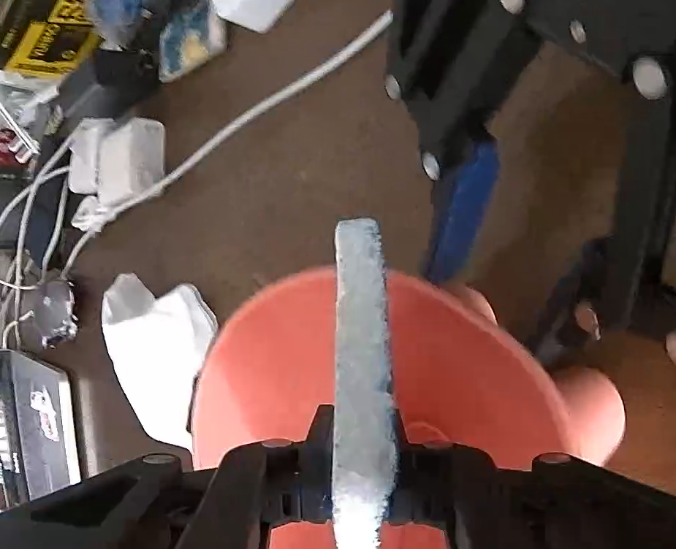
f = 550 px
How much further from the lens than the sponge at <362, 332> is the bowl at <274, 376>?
2.6 in
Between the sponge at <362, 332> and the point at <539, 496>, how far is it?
1.9 in
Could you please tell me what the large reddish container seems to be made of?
Probably plastic
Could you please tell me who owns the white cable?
The photo can't show that
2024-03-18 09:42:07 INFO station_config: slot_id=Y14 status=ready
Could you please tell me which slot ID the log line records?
The log line records slot ID Y14.
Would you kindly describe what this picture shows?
A black gripper holds a pale, narrow strip above a reddish round container on a brown surface, with white cables, a crumpled white item and assorted clutter to the left and another black mechanical arm with a blue tip at the upper right.
